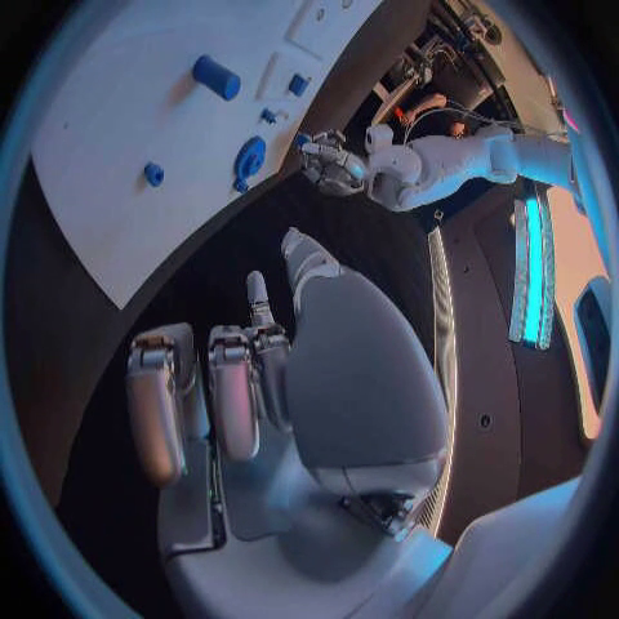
[request] The surface at 195,155 and the surface at 181,196: which is further from the camera? Tell me briefly.
[reply] The more distant is the surface at 181,196.
[request] The surface at 209,138 and the surface at 188,197: which is further from the camera? Tell me briefly.
[reply] The more distant is the surface at 188,197.
[request] How much distance separates the camera from the surface at 249,119? Tell me briefly.
[reply] Roughly 16.6 centimetres from the viewpoint.
[request] Estimate the camera's range to the surface at 182,201. Tell me briefly.
[reply] Approximately 16.8 centimetres.
[request] How far does the surface at 182,201 sit from the surface at 181,196? Tell me briefly.
[reply] Close to 0.9 centimetres.
[request] camera to the surface at 212,152 distance pls
Tell me briefly.
[reply] Close to 15.7 centimetres.
